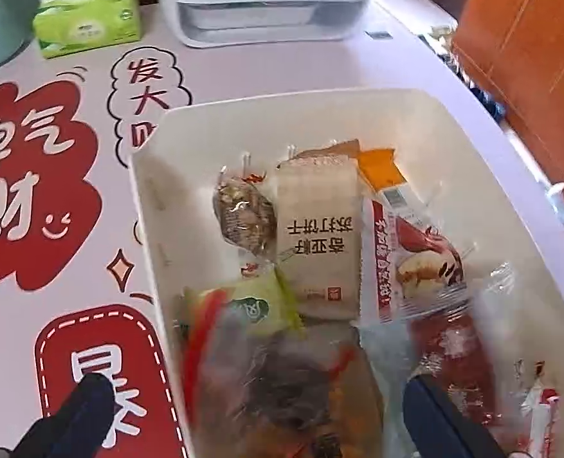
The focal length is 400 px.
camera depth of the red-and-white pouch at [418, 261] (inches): 9
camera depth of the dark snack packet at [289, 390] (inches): 8
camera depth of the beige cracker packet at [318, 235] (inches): 11
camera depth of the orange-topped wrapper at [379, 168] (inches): 13
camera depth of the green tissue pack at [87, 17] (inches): 15
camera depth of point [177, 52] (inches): 17
